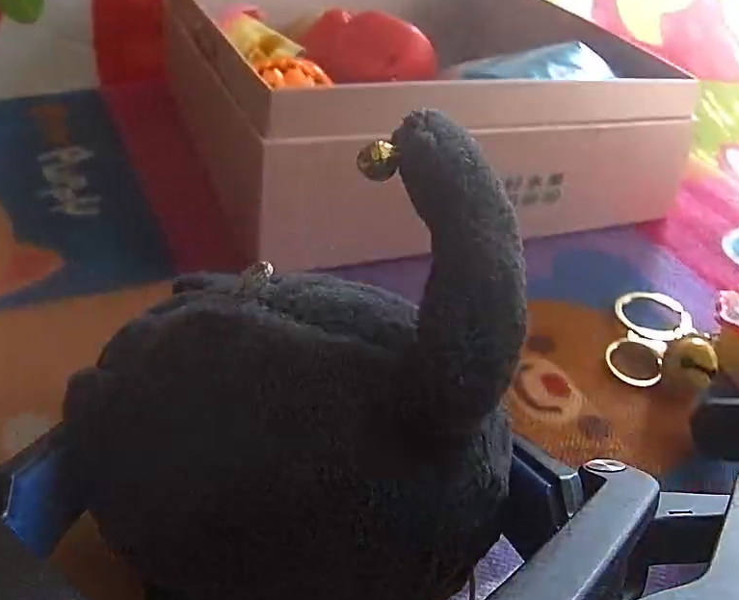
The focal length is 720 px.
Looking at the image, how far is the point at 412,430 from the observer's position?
10.6 centimetres

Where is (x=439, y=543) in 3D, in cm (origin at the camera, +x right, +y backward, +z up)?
(1.1, -10.7, -3.8)

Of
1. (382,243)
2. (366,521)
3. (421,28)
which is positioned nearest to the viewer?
(366,521)

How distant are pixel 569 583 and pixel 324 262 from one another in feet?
0.621

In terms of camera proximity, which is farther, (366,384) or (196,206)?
(196,206)

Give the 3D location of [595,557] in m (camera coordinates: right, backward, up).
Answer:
(0.027, -0.078, -0.030)

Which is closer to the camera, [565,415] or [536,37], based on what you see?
[565,415]

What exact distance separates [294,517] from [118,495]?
1.27 inches

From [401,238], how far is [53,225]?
0.132 metres

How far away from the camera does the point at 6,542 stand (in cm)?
7.4

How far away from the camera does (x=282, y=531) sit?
4.12 inches

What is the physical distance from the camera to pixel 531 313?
248 millimetres

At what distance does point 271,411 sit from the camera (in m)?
0.107

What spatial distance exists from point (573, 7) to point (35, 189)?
0.444 m

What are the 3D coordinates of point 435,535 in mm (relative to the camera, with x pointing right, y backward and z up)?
(11, -106, -36)

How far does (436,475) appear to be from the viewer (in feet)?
0.350

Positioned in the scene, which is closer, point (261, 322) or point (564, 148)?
point (261, 322)

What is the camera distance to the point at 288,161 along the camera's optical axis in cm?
22.3

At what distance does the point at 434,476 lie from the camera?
0.349 feet

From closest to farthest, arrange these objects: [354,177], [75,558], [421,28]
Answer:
[75,558]
[354,177]
[421,28]

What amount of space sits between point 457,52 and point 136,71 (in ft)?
0.642

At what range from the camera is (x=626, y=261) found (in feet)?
0.933
